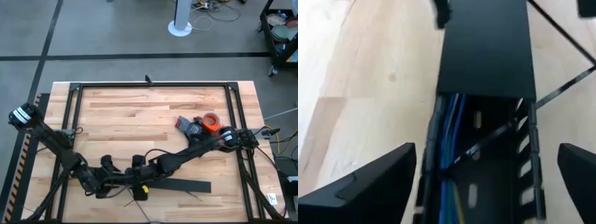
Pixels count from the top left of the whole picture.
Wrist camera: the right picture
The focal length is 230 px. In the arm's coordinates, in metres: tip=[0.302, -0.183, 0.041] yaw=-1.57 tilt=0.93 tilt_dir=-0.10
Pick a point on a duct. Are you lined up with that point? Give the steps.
Duct: pixel (486, 52)
Spot straight below the gripper: (478, 173)
Error right in the picture ≈ -0.002 m
Error up in the picture ≈ 0.049 m
Picture right, in the arm's axes = (cos(yaw), sin(yaw)) = (cos(-1.57), sin(-1.57)) = (0.001, -1.000)
Picture up, in the arm's axes = (-sin(yaw), cos(yaw)) = (1.000, 0.001)
Move = error right * picture right + error up * picture up = -0.002 * (0.001, -1.000) + 0.049 * (1.000, 0.001) = (0.049, 0.002) m
New position = tip + move = (0.302, -0.183) + (0.049, 0.002) = (0.351, -0.181) m
Length of the move = sqrt(0.049^2 + 0.002^2) = 0.049 m
Lined up (within 0.02 m)? 0.049 >= 0.02, so no
